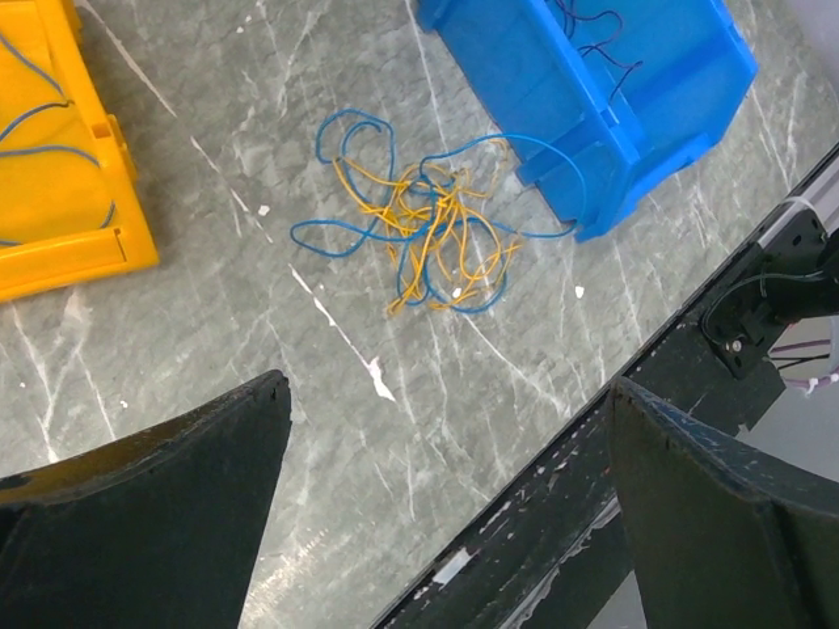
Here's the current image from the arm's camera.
How far would the fingers have to move in a straight line to touch the blue bin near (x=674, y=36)?
39.6 cm.
